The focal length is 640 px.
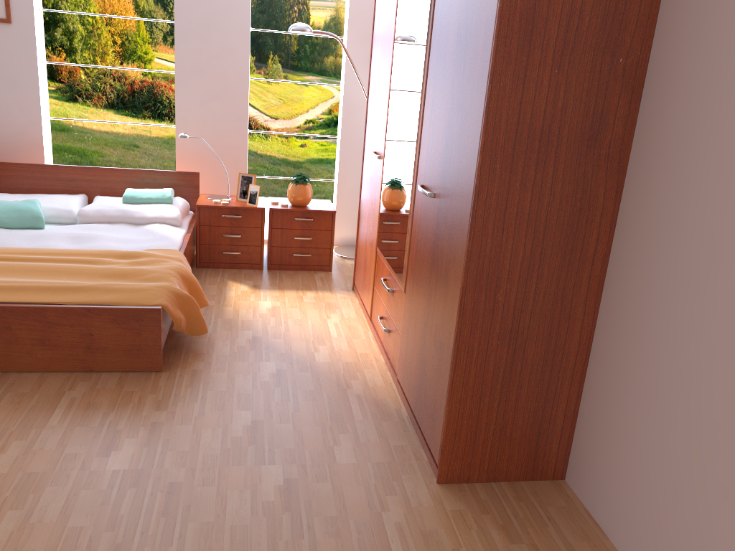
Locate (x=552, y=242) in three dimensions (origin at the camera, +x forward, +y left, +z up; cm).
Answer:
(194, -56, 10)

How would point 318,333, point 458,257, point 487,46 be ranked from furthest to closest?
point 318,333 → point 458,257 → point 487,46

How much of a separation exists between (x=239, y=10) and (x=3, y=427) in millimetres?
3216

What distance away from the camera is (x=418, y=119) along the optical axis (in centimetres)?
252

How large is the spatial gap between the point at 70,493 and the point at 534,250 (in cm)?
161

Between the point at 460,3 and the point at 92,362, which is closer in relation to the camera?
the point at 460,3

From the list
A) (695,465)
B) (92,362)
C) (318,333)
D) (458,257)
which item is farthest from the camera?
(318,333)

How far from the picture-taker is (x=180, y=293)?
2.88 m

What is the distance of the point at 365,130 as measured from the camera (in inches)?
147

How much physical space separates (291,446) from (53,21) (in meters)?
5.44

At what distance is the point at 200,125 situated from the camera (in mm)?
4591

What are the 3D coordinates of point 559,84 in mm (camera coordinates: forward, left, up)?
(1795, -541, 539)

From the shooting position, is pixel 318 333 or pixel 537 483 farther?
pixel 318 333

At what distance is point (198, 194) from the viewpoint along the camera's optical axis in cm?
449

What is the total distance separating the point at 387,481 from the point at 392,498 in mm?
94

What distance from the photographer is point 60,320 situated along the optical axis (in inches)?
103

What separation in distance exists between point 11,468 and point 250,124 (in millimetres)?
5056

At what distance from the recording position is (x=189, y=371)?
9.17 ft

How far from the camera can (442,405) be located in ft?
6.99

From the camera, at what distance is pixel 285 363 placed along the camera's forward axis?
2.94 m

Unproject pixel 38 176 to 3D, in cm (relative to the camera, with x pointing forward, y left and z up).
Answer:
(428, 221, 66)

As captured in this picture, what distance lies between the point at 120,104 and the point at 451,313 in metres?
5.42

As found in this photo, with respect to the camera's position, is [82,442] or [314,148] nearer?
[82,442]
